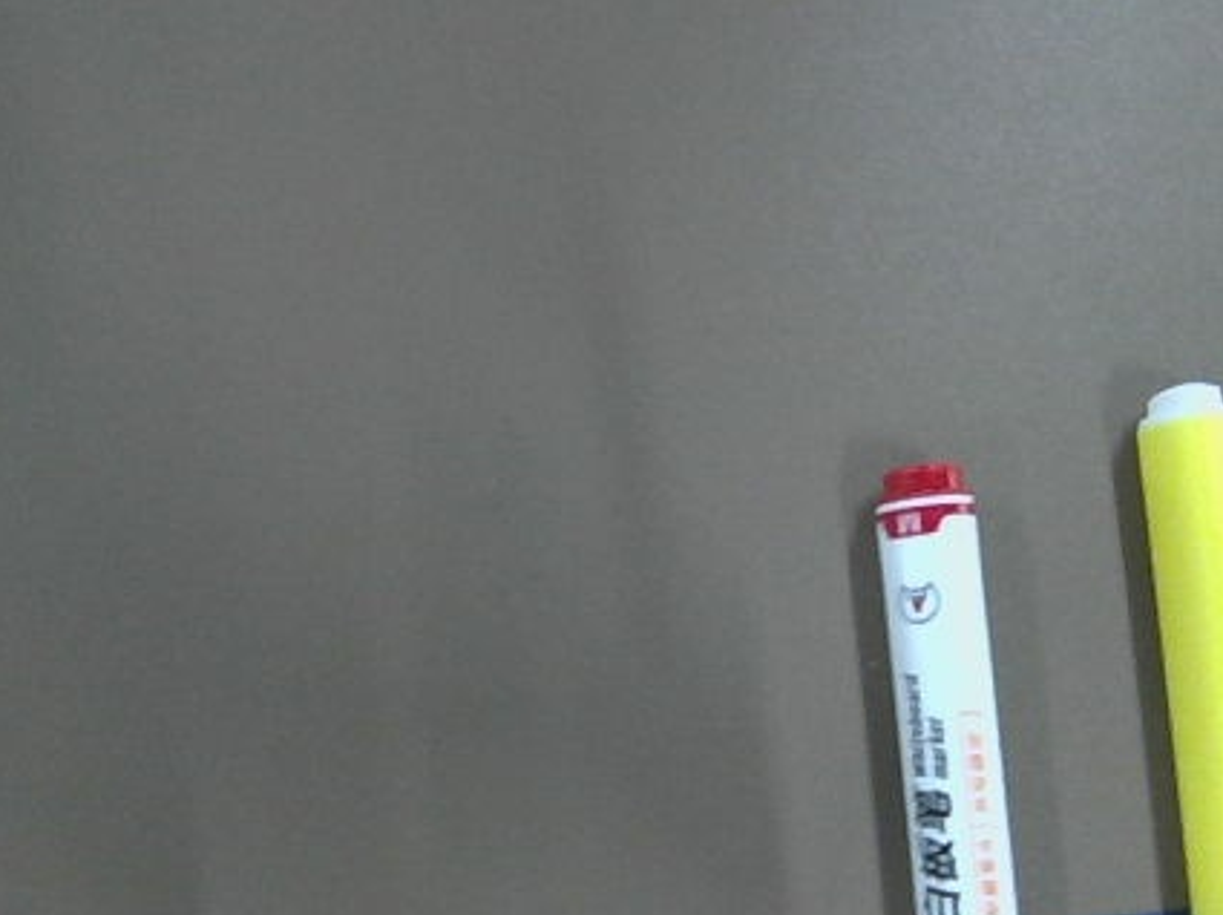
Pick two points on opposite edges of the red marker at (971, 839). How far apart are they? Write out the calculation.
True size ~ 1.5 cm
Edges: (911, 845), (1008, 836)
Apparent size = sqrt((1008 - 911)**2 + (845 - 836)**2) = 97 px
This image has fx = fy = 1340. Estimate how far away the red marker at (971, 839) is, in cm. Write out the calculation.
Depth = focal length * true size / apparent size = 1340 * 1.5 / 97 = 20.7 cm
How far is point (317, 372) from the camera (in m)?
0.22
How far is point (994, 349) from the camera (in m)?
0.22
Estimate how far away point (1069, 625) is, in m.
0.22
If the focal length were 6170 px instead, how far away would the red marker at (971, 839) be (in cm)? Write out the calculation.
Depth = focal length * true size / apparent size = 6170 * 1.5 / 97 = 95.4 cm
